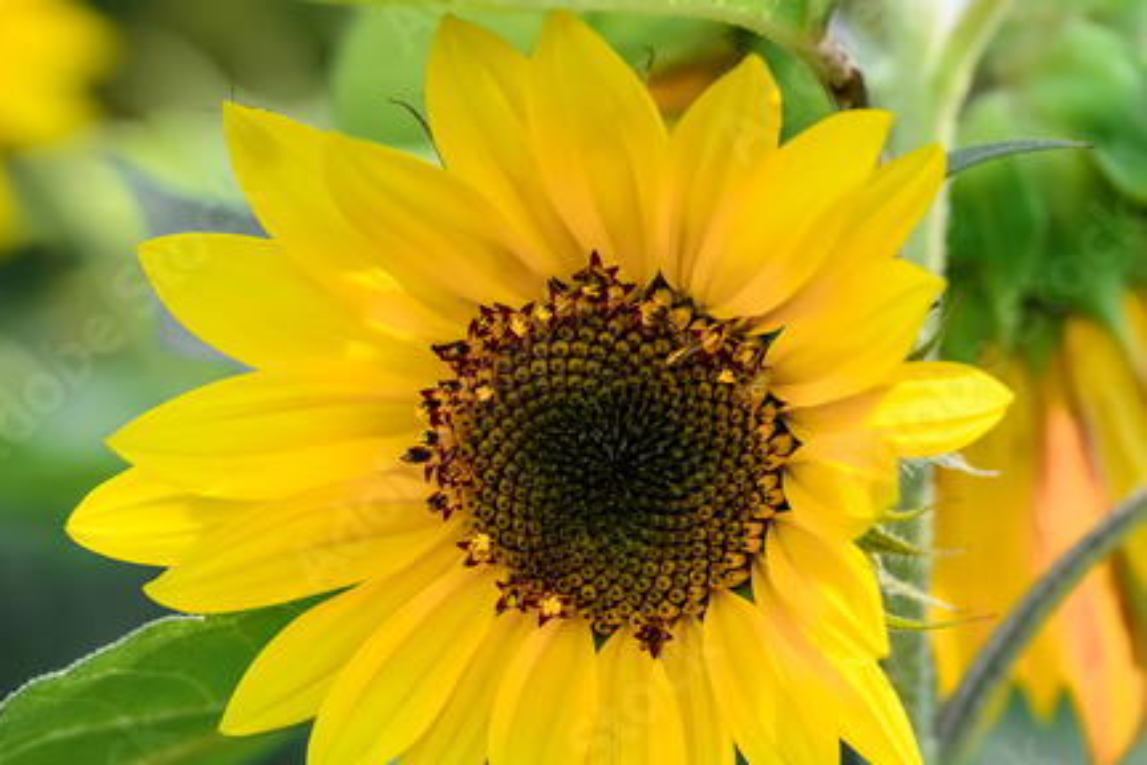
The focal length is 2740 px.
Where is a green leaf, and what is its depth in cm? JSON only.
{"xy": [1002, 150], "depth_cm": 39.2}
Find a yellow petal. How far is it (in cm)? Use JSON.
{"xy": [978, 535], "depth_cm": 52.9}
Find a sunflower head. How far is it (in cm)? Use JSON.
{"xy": [556, 444], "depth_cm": 45.6}
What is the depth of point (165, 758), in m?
0.45
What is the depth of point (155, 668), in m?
0.43
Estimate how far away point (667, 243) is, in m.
0.42
